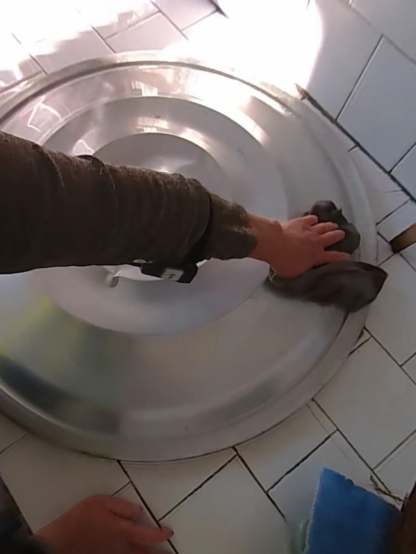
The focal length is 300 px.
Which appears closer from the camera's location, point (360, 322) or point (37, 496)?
point (37, 496)

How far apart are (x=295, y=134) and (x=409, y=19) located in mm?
197

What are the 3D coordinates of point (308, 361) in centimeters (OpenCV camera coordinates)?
(15.6, 13.7, 46.7)

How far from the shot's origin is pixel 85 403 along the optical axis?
0.409m

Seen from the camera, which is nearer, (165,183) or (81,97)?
(165,183)

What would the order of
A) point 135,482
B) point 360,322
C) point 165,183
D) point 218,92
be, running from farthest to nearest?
point 218,92 → point 360,322 → point 135,482 → point 165,183

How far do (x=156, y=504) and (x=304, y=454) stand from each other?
0.239 metres

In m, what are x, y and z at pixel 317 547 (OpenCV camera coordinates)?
(0.133, 0.328, 0.321)

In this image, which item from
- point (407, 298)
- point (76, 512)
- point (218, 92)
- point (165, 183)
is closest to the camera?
point (165, 183)

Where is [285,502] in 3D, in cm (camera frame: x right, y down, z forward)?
(11.5, 33.6, 40.4)

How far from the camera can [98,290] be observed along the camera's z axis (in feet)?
1.480

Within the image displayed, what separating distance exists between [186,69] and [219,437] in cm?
67.9

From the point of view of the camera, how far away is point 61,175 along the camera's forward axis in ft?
0.697

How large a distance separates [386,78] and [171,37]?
46.6cm

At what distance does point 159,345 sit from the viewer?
425 mm

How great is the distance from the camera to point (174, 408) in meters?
0.417

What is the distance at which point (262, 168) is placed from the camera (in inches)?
21.92

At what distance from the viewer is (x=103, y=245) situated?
0.246 meters

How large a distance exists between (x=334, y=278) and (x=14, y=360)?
1.656 feet

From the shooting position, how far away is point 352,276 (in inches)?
19.14

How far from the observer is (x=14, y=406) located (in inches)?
16.08

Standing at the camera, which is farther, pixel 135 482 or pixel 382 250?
pixel 382 250

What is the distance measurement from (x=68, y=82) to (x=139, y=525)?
0.788 metres
